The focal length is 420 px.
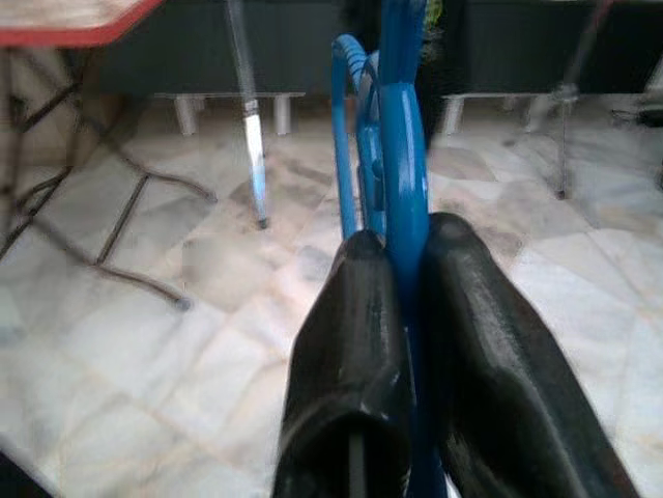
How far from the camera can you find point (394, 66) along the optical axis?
0.284ft

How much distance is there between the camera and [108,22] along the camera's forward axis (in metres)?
0.494

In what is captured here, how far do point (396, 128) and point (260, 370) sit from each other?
0.942 metres

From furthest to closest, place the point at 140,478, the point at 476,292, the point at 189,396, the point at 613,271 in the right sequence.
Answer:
the point at 613,271 → the point at 189,396 → the point at 140,478 → the point at 476,292

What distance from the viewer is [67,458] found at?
2.673ft

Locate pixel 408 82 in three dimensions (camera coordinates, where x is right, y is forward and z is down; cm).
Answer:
(1.6, 8.9, -3.5)

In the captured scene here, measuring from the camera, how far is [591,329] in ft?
3.508

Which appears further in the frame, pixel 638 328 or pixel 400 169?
pixel 638 328

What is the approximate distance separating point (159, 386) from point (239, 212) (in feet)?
2.080

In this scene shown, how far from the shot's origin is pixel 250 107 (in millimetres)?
1281

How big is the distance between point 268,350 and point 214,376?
0.435 ft

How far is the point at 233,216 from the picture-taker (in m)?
1.372

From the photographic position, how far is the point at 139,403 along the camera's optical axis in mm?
895

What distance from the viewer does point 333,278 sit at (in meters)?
0.073

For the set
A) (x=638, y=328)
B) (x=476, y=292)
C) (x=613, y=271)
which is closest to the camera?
(x=476, y=292)

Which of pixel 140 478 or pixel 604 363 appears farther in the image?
pixel 604 363

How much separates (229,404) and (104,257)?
47.6 cm

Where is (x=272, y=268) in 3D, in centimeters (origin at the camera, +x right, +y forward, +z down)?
(-16.6, 120.2, 6.0)

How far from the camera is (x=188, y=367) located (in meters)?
0.957

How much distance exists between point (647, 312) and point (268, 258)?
3.420 ft

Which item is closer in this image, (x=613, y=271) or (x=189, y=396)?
(x=189, y=396)

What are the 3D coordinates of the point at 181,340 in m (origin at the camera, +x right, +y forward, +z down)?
(-0.358, 1.010, 0.224)
